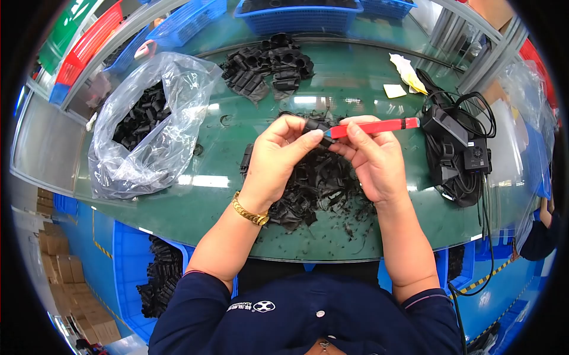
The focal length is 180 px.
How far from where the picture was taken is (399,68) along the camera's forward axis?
384mm

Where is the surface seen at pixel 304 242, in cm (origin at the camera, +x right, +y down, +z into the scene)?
(3.0, 13.2, 32.5)

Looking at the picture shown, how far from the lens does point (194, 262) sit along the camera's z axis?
0.268m

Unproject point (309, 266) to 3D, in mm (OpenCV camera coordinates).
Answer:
(65, 298, 520)

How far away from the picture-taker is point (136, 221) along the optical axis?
383 mm

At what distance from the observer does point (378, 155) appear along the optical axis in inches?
7.93

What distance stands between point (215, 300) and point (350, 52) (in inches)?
31.01

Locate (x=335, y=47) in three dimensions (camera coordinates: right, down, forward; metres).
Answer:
(0.159, -0.431, 0.504)

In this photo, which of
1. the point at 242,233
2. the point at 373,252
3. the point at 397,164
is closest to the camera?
the point at 397,164

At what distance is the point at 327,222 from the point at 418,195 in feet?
0.688

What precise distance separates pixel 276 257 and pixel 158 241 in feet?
2.339

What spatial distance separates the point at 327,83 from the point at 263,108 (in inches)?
20.93

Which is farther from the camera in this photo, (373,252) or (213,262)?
(373,252)

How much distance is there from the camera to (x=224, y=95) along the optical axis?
19.27 inches

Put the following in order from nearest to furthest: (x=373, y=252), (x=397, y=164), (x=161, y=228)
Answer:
(x=397, y=164)
(x=373, y=252)
(x=161, y=228)

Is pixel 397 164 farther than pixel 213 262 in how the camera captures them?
No

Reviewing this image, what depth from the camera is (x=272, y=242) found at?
0.331 m

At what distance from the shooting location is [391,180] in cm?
20.1

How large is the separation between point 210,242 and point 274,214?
12.4 centimetres

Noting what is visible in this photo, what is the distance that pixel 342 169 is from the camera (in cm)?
33.5

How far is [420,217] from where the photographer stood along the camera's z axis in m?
0.310

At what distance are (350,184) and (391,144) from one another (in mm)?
137
